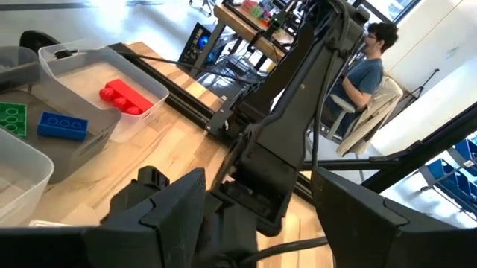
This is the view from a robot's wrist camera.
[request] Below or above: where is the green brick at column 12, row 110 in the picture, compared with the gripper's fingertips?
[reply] above
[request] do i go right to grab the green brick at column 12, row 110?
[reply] no
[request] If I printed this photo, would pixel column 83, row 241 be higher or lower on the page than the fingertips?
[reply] lower
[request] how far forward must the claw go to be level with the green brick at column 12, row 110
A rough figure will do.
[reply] approximately 10 inches
